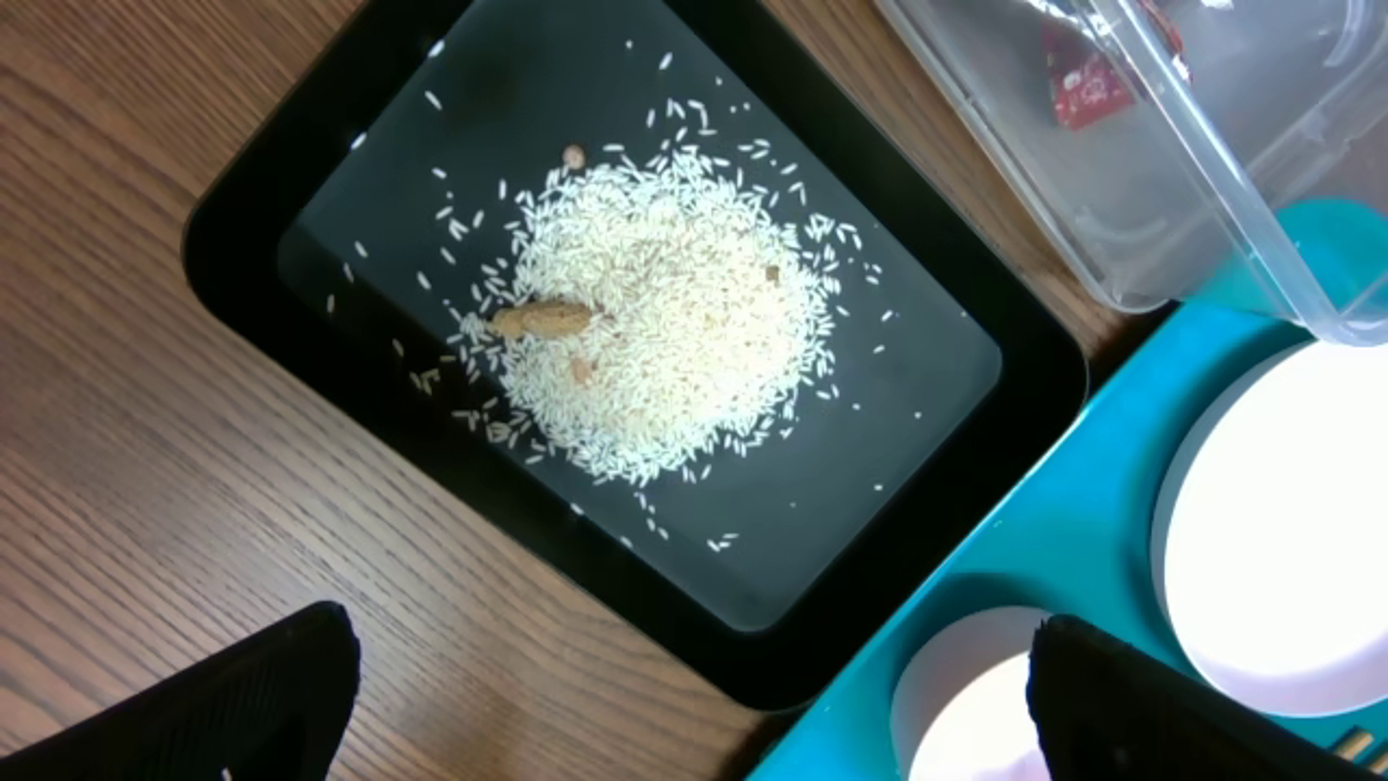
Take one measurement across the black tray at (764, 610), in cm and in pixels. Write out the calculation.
True size: about 26.9 cm
Edge pixels: (341, 37), (951, 549)
Size in pixels = sqrt((951 - 341)^2 + (549 - 37)^2) = 796 px
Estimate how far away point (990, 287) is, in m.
0.26
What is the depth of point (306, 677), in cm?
8.4
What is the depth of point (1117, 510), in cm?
31.7
